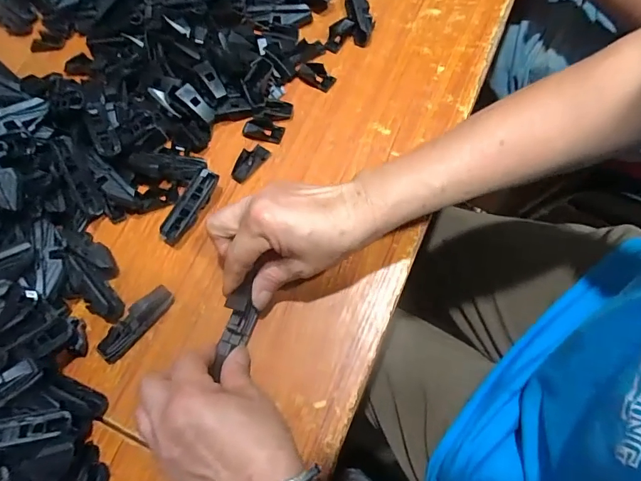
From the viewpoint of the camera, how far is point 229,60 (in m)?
0.433

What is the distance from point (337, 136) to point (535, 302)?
268mm

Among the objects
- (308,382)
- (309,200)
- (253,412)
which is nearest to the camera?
(253,412)

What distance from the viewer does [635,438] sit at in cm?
22.5

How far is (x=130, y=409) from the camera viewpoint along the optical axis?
0.352 meters

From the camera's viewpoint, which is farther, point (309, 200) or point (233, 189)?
point (233, 189)

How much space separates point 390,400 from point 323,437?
13.6 centimetres

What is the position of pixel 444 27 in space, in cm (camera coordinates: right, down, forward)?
(13.1, -22.4, 45.7)

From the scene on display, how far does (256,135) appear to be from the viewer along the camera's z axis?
43.2 centimetres

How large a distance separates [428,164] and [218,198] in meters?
0.205

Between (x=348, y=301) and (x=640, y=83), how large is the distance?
250 mm

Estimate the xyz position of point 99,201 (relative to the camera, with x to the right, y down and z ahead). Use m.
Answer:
(-0.209, -0.036, 0.409)

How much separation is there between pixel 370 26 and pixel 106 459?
0.472m

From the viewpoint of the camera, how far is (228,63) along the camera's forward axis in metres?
0.431

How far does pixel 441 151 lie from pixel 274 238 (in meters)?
0.136

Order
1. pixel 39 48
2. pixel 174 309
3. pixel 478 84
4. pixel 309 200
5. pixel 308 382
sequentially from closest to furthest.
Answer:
pixel 309 200 < pixel 308 382 < pixel 174 309 < pixel 478 84 < pixel 39 48

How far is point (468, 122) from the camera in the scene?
0.324 m

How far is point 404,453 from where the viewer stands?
43.0cm

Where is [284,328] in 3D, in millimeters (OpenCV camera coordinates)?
(-30, 74, 364)

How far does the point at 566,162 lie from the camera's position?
11.78 inches

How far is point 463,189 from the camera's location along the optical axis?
30.8 centimetres

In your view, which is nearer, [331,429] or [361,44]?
[331,429]

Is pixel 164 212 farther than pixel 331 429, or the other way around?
pixel 164 212
